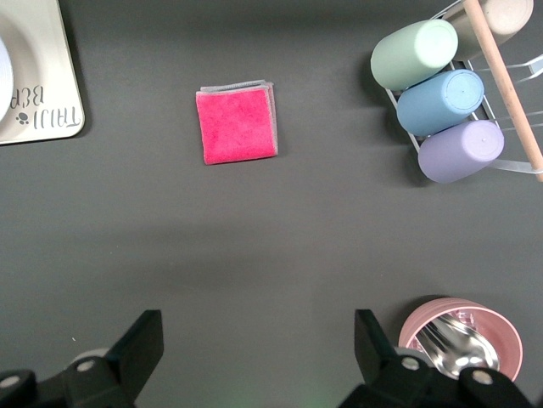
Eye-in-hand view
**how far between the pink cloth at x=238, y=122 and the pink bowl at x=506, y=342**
Roughly 572 millimetres.

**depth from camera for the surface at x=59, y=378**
Roughly 106 millimetres from the viewpoint.

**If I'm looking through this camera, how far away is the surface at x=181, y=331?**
Roughly 623 millimetres.

